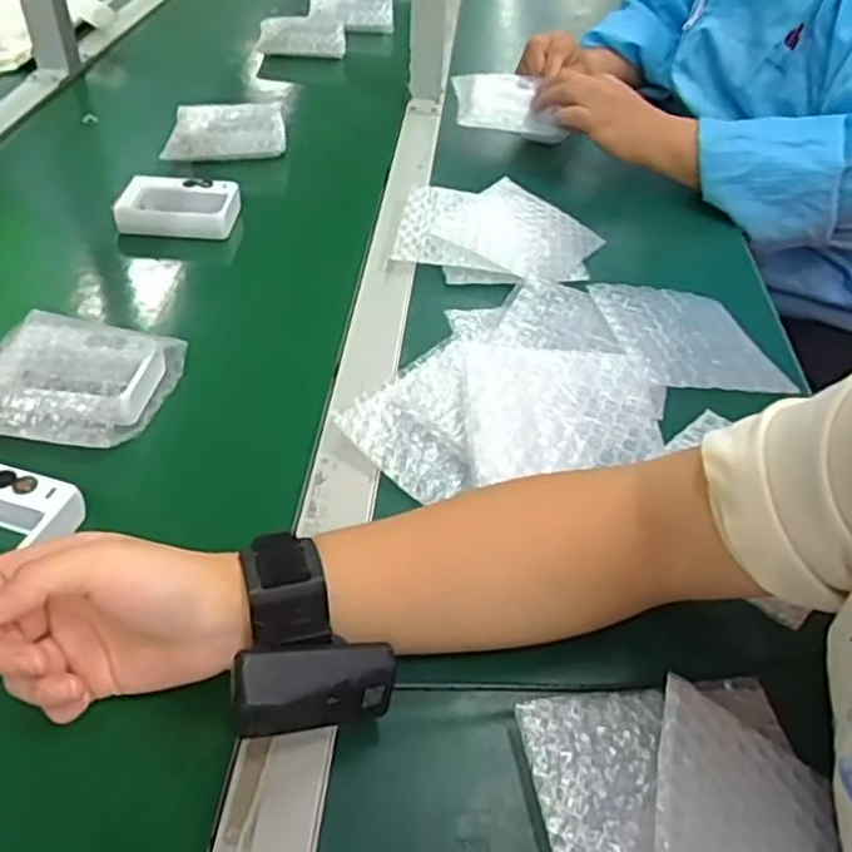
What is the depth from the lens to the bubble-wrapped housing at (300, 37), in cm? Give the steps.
Edges: (259, 35), (345, 39)
Real size parallel to the image plane ≈ 11.5 cm
Size in pixels = √((345 − 259)² + (39 − 35)²) = 86 px
Focal length ≈ 770 px
Depth = focal length × real size / size in pixels = 770 × 11.5 / 86 = 103.0 cm
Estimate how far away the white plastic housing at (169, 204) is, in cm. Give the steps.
Edges: (114, 204), (239, 212)
Real size parallel to the image plane ≈ 11.3 cm
Size in pixels = √((239 − 114)² + (212 − 204)²) = 125 px
Depth = focal length × real size / size in pixels = 770 × 11.3 / 125 = 69.6 cm
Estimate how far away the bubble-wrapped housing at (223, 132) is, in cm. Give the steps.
Edges: (166, 142), (286, 138)
Real size parallel to the image plane ≈ 12.3 cm
Size in pixels = √((286 − 166)² + (142 − 138)²) = 120 px
Depth = focal length × real size / size in pixels = 770 × 12.3 / 120 = 78.9 cm
